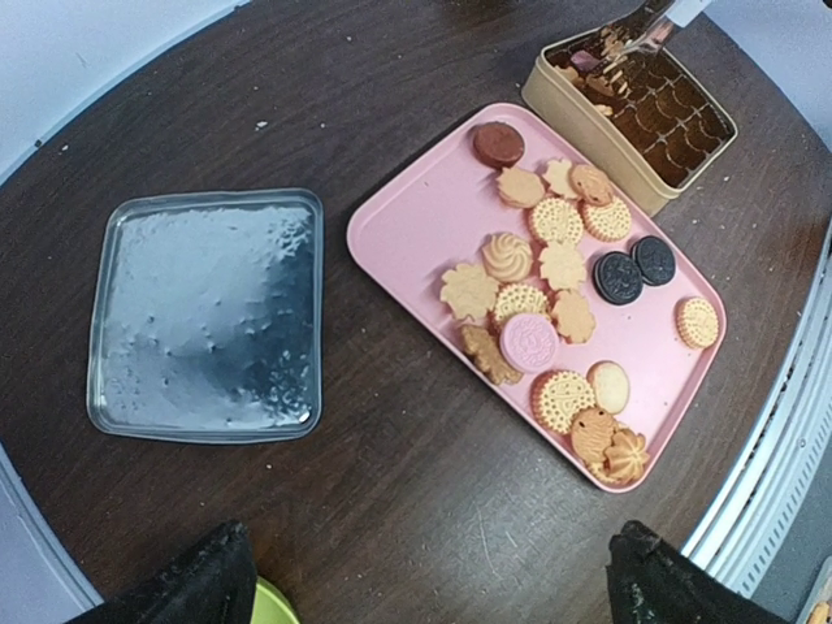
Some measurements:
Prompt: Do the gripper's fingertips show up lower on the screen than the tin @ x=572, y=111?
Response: yep

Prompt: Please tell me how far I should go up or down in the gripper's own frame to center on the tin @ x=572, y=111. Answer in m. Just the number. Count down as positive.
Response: -0.120

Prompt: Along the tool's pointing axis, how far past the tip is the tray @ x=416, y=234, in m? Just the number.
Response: 0.268

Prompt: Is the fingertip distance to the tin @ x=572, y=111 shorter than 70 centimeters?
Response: yep

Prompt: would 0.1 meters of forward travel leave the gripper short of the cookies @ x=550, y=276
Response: yep

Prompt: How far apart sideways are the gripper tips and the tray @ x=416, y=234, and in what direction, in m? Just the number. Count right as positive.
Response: -0.012

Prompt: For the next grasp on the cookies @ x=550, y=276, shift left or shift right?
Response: right

